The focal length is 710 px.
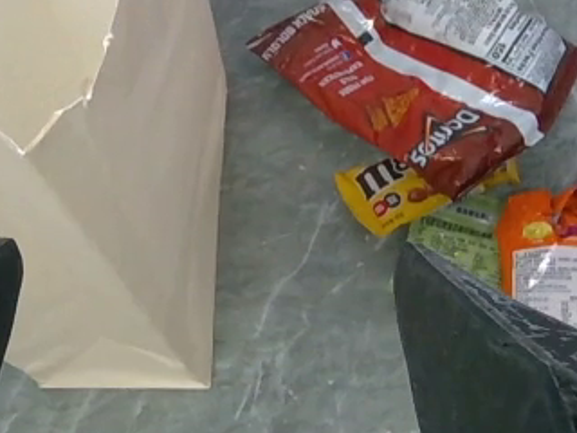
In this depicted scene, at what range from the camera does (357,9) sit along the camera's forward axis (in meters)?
0.550

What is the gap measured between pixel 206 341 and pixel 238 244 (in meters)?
0.081

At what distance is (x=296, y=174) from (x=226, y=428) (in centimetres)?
19.0

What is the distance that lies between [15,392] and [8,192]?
0.935 feet

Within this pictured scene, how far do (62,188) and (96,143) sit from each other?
0.063 ft

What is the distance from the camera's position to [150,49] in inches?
10.72

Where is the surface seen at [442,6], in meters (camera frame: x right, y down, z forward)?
(0.114, -0.156, 0.525)

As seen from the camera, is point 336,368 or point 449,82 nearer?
point 336,368

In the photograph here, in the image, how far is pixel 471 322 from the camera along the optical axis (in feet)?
0.345

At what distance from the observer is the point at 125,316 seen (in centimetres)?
35.4

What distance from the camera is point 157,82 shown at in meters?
0.293

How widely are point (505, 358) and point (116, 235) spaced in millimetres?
205

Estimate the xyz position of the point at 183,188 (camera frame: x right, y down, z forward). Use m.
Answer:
(-0.057, -0.015, 0.377)

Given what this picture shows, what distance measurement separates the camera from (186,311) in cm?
41.4

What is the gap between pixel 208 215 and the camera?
0.477 m

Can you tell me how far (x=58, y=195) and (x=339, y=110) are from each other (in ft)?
1.058

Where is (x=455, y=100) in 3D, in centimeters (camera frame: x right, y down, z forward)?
(11.6, -8.2, 50.2)

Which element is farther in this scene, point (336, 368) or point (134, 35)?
point (336, 368)

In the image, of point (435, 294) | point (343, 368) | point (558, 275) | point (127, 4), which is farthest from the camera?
point (343, 368)

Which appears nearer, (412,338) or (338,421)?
(412,338)

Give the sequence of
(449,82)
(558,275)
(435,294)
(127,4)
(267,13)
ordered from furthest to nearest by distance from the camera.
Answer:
(267,13), (449,82), (558,275), (127,4), (435,294)

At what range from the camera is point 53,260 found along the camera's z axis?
12.08 inches

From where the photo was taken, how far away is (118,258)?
28.6cm
